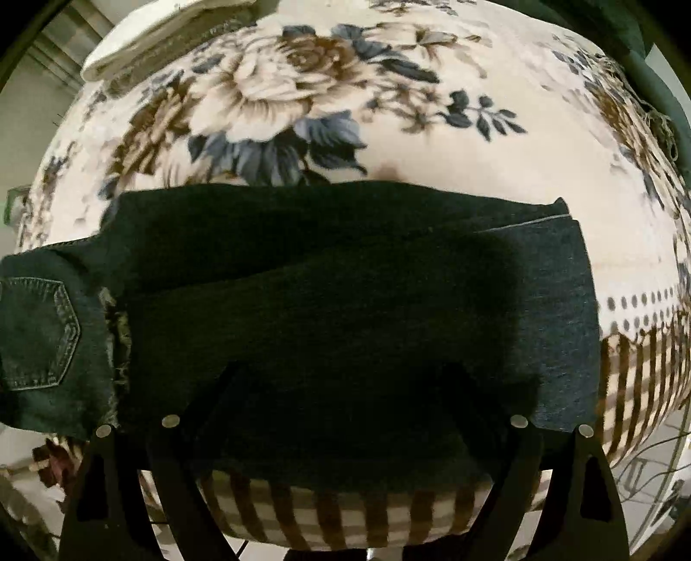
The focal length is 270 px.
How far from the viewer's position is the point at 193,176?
16.2 centimetres

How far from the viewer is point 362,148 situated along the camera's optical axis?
0.490ft

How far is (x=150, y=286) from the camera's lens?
0.135 meters

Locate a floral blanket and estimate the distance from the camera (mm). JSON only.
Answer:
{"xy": [268, 86], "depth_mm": 171}

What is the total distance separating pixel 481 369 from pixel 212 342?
0.136 m

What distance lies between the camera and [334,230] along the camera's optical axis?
12.7cm

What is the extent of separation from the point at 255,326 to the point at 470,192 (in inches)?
5.63

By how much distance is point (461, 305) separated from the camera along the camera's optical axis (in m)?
0.115

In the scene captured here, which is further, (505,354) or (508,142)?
(508,142)

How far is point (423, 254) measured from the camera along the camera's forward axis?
4.74 inches

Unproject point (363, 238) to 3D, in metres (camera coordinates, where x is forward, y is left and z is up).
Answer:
(0.125, -0.010, 0.025)

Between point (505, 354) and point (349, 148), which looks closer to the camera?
point (505, 354)

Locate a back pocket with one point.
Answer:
[39, 332]

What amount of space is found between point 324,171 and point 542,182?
150 millimetres

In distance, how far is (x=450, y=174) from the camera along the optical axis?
0.461 feet

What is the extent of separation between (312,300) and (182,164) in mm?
163

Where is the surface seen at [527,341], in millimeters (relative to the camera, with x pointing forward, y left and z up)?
(109, -94, -26)

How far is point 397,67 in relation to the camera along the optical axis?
6.29 inches
